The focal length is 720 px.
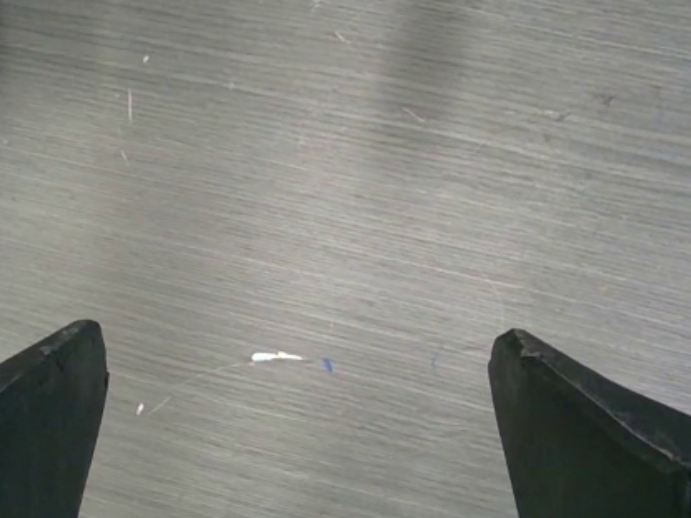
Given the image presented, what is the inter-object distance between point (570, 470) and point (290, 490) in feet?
1.083

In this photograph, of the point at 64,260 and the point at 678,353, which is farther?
the point at 64,260

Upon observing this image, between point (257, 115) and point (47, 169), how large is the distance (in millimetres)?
118

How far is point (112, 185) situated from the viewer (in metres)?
0.367

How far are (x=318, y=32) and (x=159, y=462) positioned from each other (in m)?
0.260

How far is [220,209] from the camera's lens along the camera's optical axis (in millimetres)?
362

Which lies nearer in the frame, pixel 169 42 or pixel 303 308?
pixel 169 42

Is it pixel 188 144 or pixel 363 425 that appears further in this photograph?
pixel 363 425

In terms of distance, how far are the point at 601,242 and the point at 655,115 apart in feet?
0.200

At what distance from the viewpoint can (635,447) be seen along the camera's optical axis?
8.6 centimetres

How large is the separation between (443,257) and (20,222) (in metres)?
0.226

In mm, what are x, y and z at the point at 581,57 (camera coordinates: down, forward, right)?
(-88, 316, 102)

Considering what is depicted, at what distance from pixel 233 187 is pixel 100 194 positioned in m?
0.073

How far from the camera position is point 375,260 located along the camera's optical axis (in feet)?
1.181

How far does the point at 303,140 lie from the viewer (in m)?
0.345

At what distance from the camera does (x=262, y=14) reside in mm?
329

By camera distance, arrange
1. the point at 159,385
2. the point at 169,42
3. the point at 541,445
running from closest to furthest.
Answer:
1. the point at 541,445
2. the point at 169,42
3. the point at 159,385

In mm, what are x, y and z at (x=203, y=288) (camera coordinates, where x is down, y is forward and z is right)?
(16, 378, -75)

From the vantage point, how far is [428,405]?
383 mm

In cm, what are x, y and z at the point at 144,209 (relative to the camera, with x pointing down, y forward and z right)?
(-2.6, 36.8, -10.4)

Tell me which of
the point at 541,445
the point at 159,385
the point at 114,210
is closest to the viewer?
the point at 541,445

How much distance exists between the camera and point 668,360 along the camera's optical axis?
35.6 centimetres

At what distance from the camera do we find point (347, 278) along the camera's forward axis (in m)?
0.365
